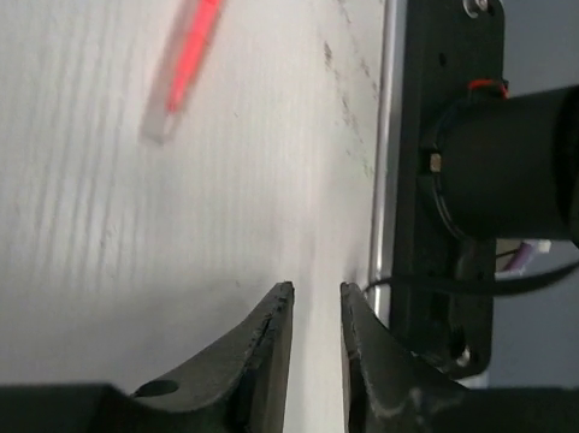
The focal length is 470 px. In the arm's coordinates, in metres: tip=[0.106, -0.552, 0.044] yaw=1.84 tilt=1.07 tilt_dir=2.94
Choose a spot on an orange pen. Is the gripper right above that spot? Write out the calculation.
Orange pen: at (181, 67)
Where the gripper would land: (275, 281)
Offset right in the picture ≈ -0.037 m
Offset up in the picture ≈ 0.067 m
Picture right, in the arm's axes = (cos(yaw), sin(yaw)) = (cos(1.84), sin(1.84)) = (-0.266, 0.964)
Picture up, in the arm's axes = (-sin(yaw), cos(yaw)) = (-0.964, -0.266)
Move = offset right × picture right + offset up × picture up = -0.037 × (-0.266, 0.964) + 0.067 × (-0.964, -0.266) = (-0.055, -0.053) m
Goal = tip + move = (0.106, -0.552) + (-0.055, -0.053) = (0.051, -0.605) m
Length of the move = √((-0.055)² + (-0.053)²) = 0.076 m
Lined up (within 0.02 m)? 0.076 ≥ 0.02, so no
